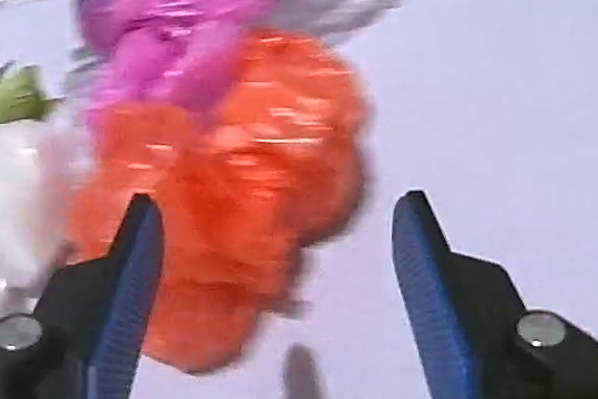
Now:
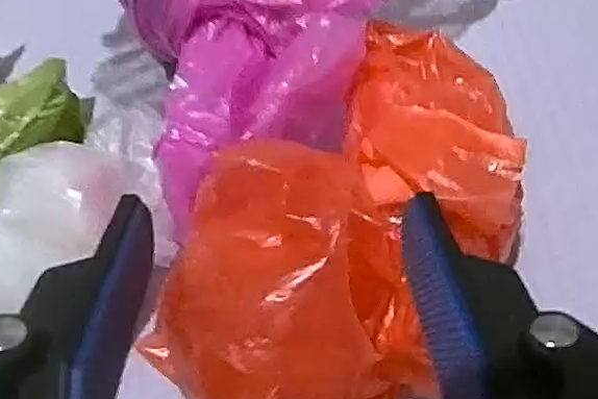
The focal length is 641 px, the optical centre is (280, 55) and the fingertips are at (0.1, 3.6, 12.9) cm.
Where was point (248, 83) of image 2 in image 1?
[156, 74]
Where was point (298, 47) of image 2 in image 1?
[191, 46]
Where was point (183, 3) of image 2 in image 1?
[112, 18]
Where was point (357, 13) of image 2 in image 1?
[235, 20]
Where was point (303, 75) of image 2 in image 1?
[191, 65]
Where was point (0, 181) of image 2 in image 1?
out of view
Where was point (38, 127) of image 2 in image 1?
[10, 112]
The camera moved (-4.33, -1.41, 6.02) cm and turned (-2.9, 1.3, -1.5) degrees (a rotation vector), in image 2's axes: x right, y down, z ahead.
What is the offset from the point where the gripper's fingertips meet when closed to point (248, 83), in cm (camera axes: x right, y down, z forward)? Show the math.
Match in image 1: (156, 74)
Lens distortion: small
With the camera's turn undone = (156, 74) rotated by (2.9, -1.3, 1.5) degrees = (141, 38)
Disparity in x = 141 - 248 = -107 px
Pixels from centre = 141 - 280 = -139 px
Depth = (focal length * move right - pixels from centre * move ahead) / disparity = (641 * (-4.33) - (-139) * 6.02) / (-107) = (-2775.53 - (-836.78)) / (-107) = -1938.75 / (-107) = 18.1 cm
Right of the camera = (x - centre x) * depth / focal length = (248 - 280) * 18.1 / 641 = -0.9 cm
Down from the camera = (y - centre y) * depth / focal length = (83 - 55) * 18.1 / 641 = 0.8 cm
From the fingertips = (right, down, depth) - fingertips = (-0.9, 0.8, 18.1) - (0.1, 3.6, 12.9) = (-1.0, -2.8, 5.2) cm
Is that point where the fingertips would close? no
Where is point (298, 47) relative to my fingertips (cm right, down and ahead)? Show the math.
Match in image 1: (191, 46)
Lens distortion: small
With the camera's turn undone = (191, 46) rotated by (2.9, -1.3, 1.5) degrees = (177, 11)
Disparity in x = 177 - 298 = -121 px
Pixels from centre = 177 - 280 = -103 px
Depth = (focal length * move right - pixels from centre * move ahead) / disparity = (641 * (-4.33) - (-103) * 6.02) / (-121) = (-2775.53 - (-620.06)) / (-121) = -2155.47 / (-121) = 17.8 cm
Right of the camera = (x - centre x) * depth / focal length = (298 - 280) * 17.8 / 641 = 0.5 cm
Down from the camera = (y - centre y) * depth / focal length = (47 - 55) * 17.8 / 641 = -0.2 cm
From the fingertips = (right, down, depth) - fingertips = (0.5, -0.2, 17.8) - (0.1, 3.6, 12.9) = (0.4, -3.8, 4.9) cm
Is that point where the fingertips would close? no
